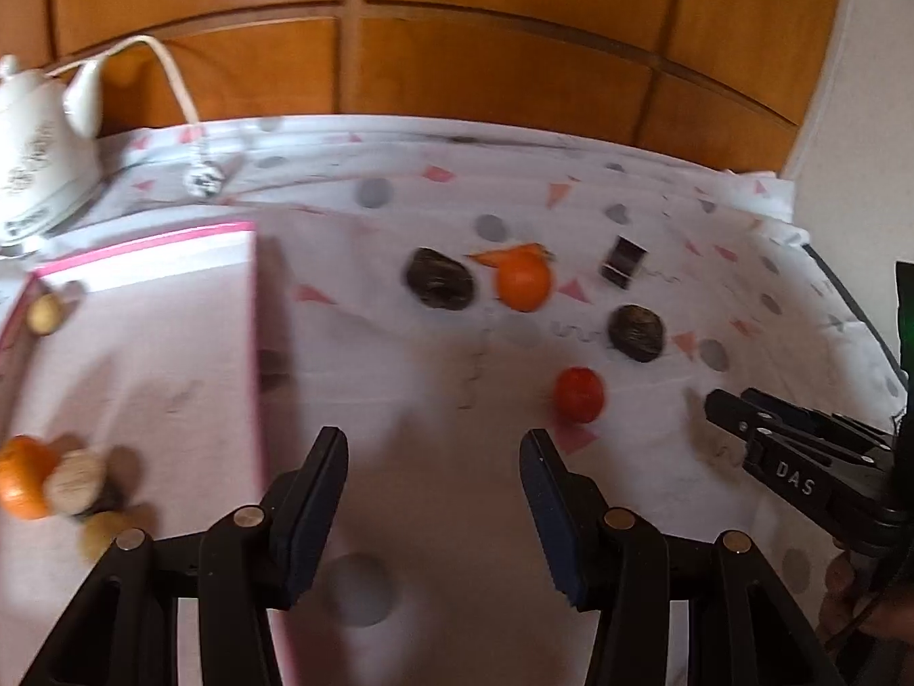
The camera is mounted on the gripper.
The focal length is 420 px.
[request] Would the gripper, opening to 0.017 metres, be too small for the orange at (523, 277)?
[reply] yes
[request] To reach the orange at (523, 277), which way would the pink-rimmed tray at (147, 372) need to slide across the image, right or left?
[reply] right
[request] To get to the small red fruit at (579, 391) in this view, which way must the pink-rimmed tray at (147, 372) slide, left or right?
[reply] right
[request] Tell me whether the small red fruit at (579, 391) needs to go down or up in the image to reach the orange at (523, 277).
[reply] up
